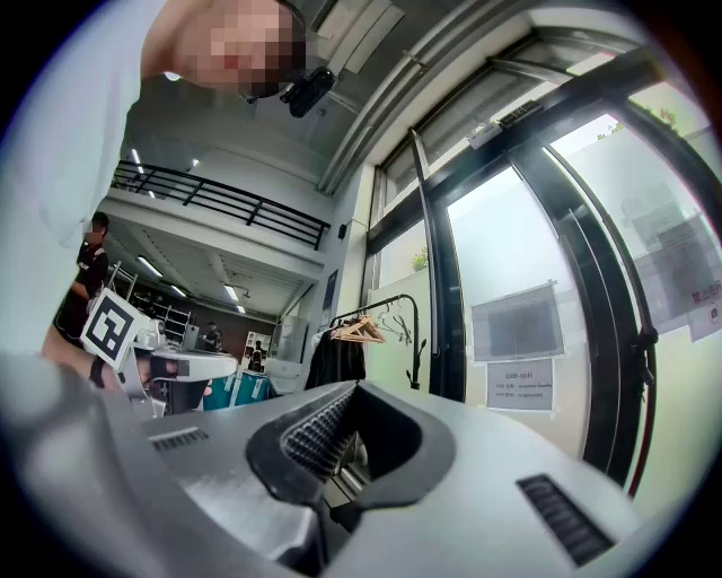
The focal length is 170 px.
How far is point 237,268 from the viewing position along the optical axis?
3119 mm

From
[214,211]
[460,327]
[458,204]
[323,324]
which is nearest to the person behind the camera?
[460,327]

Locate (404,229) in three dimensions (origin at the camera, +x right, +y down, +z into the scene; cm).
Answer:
(44.1, -66.1, 168.0)

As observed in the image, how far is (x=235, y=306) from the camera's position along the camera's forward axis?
506.8 centimetres

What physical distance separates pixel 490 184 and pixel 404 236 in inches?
37.08

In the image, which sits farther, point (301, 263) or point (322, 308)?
point (301, 263)

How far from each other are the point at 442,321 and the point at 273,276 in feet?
11.06

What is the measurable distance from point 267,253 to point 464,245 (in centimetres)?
254.8

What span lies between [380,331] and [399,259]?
73.8cm

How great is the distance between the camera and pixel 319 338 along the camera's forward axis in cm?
122.2

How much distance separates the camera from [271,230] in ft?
8.84

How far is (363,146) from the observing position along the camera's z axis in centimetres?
268.6

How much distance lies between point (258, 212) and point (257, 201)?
0.27 m

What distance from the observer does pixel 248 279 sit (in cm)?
347.2

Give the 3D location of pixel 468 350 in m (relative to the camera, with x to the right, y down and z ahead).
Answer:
(0.556, 0.298, 0.780)

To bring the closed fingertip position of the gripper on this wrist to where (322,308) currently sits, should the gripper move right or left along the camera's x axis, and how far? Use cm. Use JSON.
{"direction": "left", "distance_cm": 48.0}

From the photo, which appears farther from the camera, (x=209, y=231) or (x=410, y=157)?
(x=410, y=157)

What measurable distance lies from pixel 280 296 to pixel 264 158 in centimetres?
329.7

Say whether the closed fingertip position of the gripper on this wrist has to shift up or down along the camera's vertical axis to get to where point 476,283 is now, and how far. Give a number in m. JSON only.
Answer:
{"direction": "up", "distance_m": 0.106}

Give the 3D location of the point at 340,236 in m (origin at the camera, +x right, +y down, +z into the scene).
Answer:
(-0.287, -0.749, 2.168)

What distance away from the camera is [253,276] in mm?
3356

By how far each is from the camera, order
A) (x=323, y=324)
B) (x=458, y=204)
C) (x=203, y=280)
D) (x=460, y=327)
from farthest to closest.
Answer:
(x=203, y=280) > (x=323, y=324) > (x=458, y=204) > (x=460, y=327)

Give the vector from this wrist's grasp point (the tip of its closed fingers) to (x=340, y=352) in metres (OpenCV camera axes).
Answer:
(-0.148, 0.371, 1.066)

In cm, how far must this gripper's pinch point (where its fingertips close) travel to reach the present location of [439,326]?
92.7

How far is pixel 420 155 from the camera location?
1633mm

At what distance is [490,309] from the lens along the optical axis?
2.434ft

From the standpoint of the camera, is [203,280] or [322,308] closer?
[322,308]
